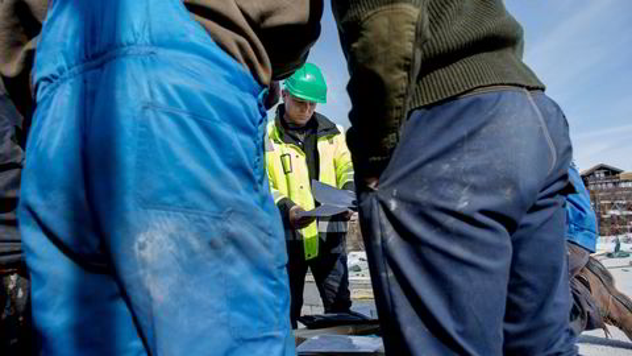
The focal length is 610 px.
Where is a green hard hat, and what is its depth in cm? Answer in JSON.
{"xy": [307, 85], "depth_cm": 375.8}
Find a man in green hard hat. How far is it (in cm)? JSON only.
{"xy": [292, 193], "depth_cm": 364.4}
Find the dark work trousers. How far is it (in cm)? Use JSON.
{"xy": [321, 274], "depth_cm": 355.8}
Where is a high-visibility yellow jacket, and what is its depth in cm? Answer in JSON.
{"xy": [299, 176], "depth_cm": 365.4}
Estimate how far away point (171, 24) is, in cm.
163.5
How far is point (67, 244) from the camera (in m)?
1.631
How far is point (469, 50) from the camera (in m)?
1.827
